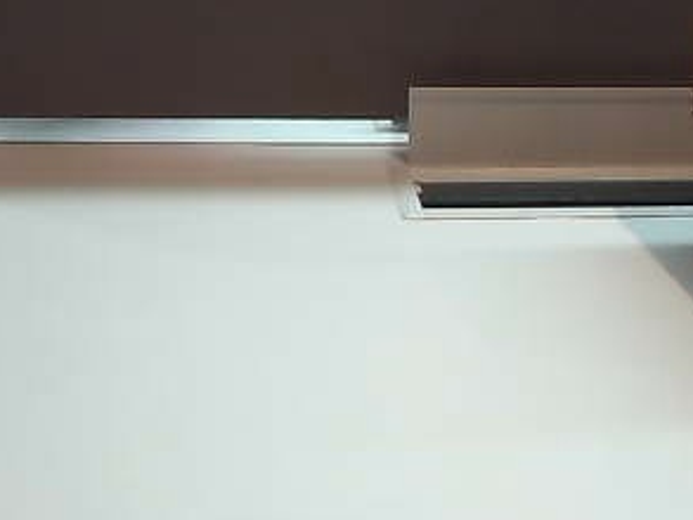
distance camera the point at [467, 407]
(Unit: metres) 0.46 metres
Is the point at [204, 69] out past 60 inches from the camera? no
